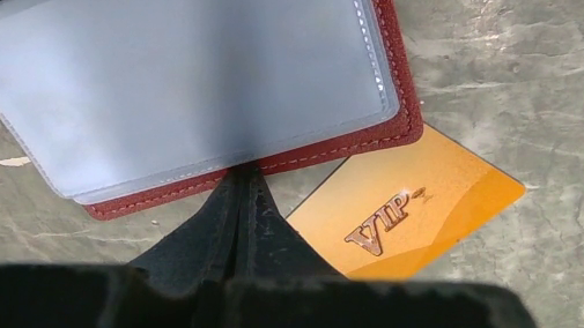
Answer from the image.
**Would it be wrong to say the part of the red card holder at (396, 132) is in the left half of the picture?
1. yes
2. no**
1

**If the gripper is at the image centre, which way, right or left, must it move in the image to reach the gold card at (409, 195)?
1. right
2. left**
1

